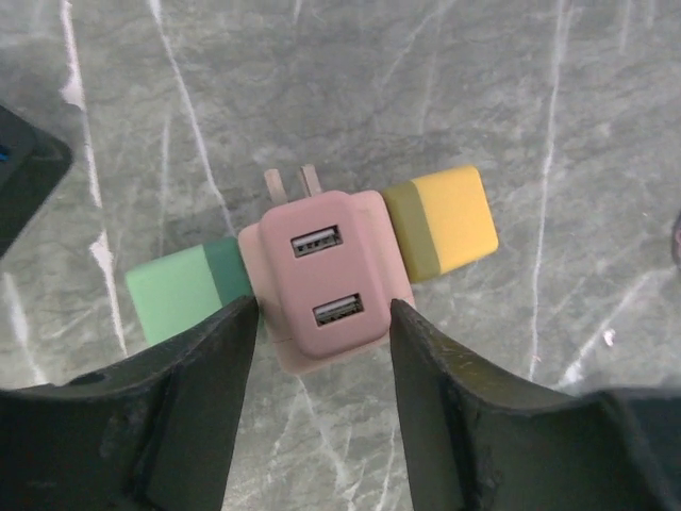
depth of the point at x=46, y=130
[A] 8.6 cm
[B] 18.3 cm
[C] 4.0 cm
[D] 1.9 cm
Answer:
B
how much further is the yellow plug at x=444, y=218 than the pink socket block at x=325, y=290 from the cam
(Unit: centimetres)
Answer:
2.3 cm
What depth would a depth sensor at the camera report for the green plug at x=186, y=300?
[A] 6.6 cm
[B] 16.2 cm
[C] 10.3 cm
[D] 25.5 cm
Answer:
B
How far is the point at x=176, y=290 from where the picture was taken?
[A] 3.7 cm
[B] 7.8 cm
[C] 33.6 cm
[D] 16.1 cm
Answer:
D
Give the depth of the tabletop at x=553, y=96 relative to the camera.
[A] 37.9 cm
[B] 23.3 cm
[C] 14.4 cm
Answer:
B
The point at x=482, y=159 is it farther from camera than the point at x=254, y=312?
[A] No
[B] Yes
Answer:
B
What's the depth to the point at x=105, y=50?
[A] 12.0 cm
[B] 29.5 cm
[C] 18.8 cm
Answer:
C
